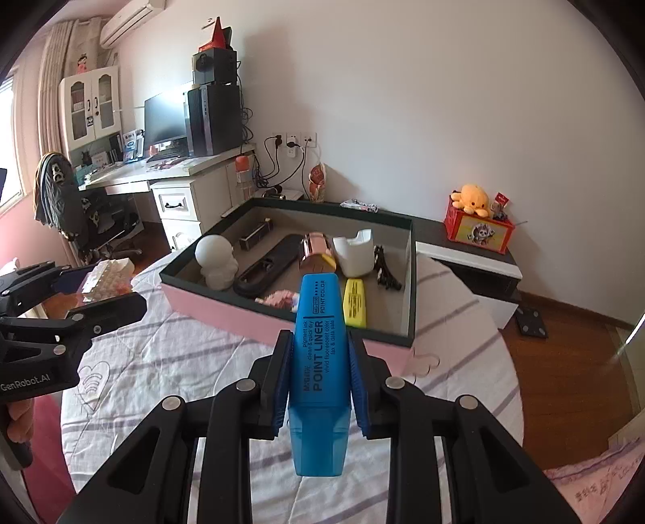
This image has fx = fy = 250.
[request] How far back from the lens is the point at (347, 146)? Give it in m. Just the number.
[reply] 1.15
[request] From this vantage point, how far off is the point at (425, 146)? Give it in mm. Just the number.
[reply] 1016
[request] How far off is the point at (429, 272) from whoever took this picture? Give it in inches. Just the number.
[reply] 13
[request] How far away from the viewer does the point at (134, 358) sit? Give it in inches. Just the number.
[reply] 8
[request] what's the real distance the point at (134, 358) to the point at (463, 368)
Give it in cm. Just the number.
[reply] 36
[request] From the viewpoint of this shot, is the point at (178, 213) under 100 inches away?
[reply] Yes
